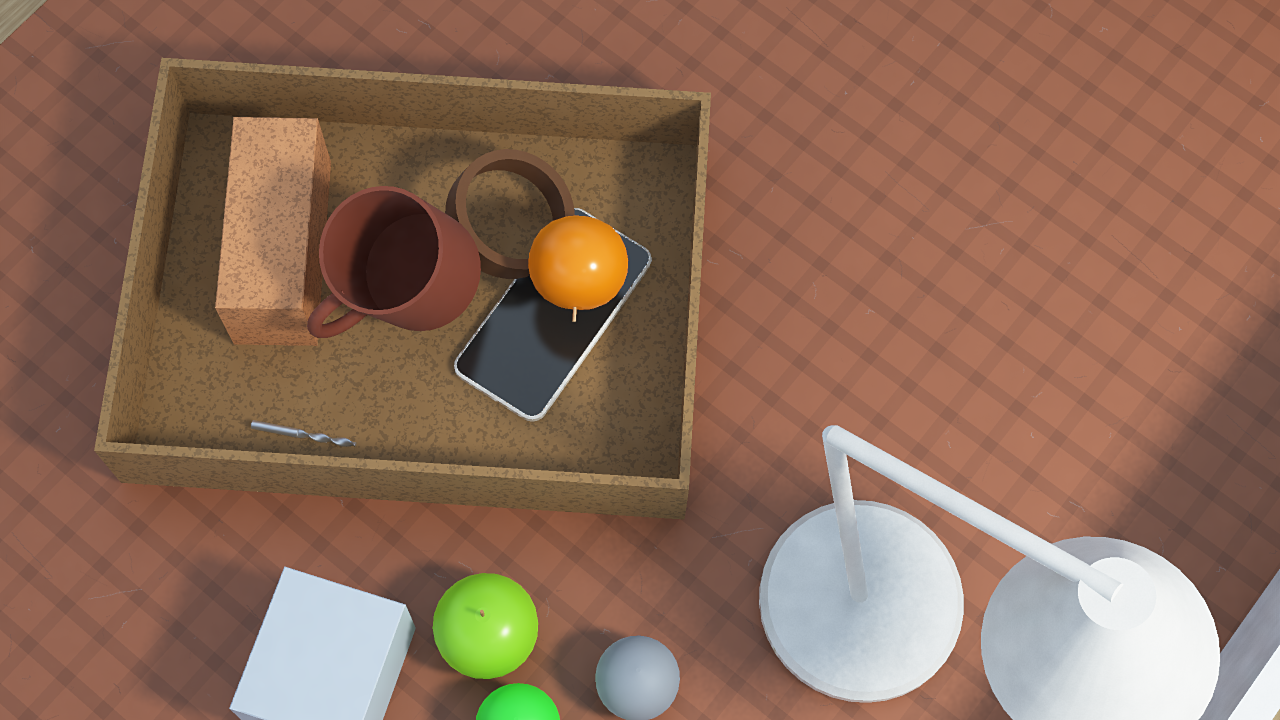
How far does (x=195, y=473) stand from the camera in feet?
4.281

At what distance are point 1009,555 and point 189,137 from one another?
68.2 cm

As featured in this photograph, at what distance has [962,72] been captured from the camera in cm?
146.5

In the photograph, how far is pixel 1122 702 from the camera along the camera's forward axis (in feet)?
3.313

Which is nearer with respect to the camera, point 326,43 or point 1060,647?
point 1060,647

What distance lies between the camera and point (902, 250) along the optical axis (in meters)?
1.412

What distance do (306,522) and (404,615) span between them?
0.128m

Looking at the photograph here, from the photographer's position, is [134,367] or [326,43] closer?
[134,367]

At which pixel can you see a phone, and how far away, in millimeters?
(539, 341), 1370 millimeters

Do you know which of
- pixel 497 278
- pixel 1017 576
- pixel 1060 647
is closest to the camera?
pixel 1060 647

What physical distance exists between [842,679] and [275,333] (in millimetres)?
468

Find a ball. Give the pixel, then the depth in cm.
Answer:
(637, 678), 124.1 cm

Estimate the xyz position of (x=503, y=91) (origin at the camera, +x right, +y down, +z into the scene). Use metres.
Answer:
(-0.099, -0.195, 1.375)

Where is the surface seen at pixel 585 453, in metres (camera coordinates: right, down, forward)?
(-0.039, 0.067, 1.349)

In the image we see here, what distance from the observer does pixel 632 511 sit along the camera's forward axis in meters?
1.326

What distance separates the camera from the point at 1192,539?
1.338 m

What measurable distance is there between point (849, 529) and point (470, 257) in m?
0.330

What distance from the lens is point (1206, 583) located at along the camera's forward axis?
1.327 m

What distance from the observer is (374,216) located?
131.5cm
